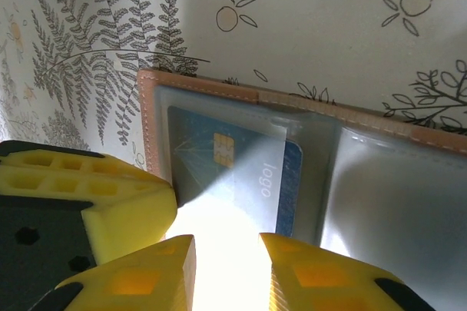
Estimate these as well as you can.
Q1. Give the up/down error between the gripper's forward axis and the blue credit card at x=230, y=163, measured in the wrist camera view. Answer in m. Round it.
A1. up: 0.02 m

Q2. how far ahead of the gripper tips is the blue credit card at x=230, y=163 along its axis
Answer in m. Round it.
A2. 0.02 m

